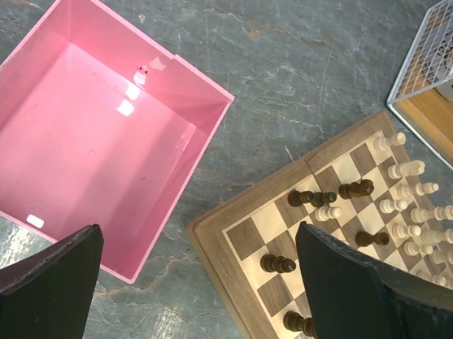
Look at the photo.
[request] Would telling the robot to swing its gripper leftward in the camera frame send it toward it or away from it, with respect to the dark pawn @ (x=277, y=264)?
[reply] Away from it.
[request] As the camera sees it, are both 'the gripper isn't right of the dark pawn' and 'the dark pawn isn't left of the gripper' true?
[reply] Yes.
